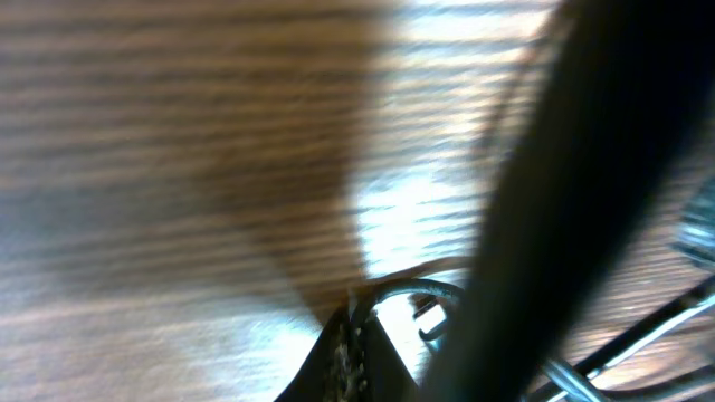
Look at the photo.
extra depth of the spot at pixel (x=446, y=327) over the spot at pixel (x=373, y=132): 3 cm
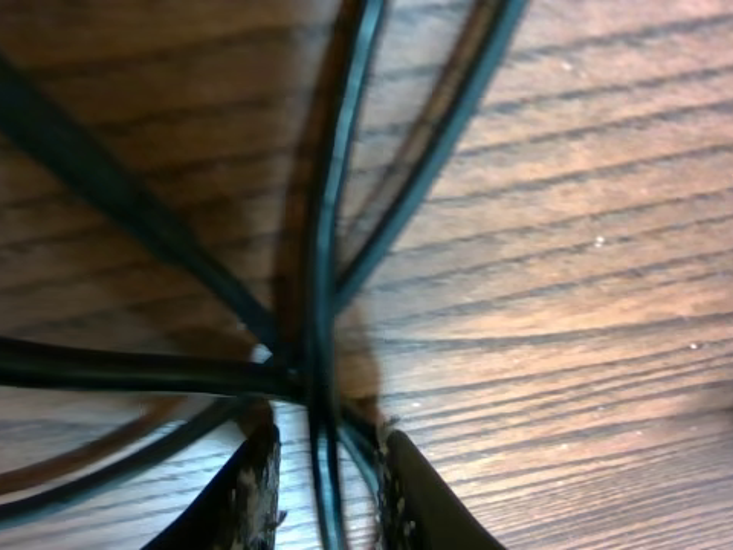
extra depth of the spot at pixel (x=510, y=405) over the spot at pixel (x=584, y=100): 3 cm
